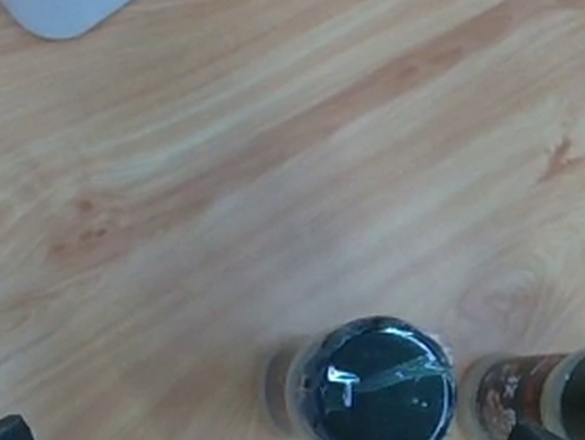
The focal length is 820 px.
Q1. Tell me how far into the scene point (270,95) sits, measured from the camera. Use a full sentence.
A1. In camera coordinates, point (270,95) has a depth of 0.333 metres.

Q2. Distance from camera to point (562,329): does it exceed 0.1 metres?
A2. yes

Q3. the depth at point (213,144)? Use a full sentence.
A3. The distance from the camera to point (213,144) is 0.324 metres.

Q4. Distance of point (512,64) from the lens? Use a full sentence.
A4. The distance from the camera to point (512,64) is 0.357 metres.

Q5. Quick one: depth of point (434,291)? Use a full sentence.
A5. The estimated depth of point (434,291) from the camera is 0.330 metres.

